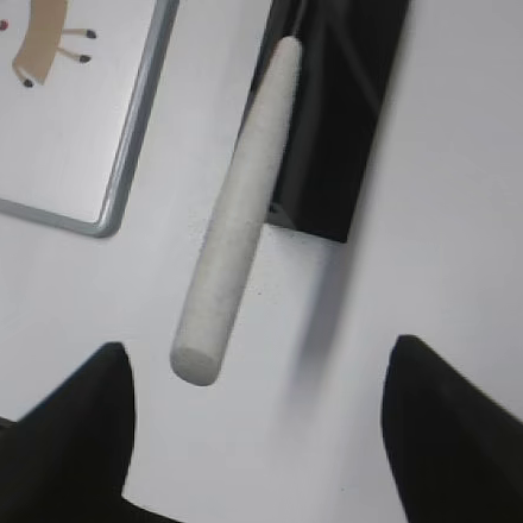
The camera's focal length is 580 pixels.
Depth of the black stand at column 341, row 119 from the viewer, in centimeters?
33.9 centimeters

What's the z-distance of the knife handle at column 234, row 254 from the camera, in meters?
0.200 meters

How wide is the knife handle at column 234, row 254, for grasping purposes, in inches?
0.7 inches

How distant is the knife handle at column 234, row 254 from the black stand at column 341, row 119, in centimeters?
17.0 centimeters

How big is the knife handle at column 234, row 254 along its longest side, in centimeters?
13.0 centimeters

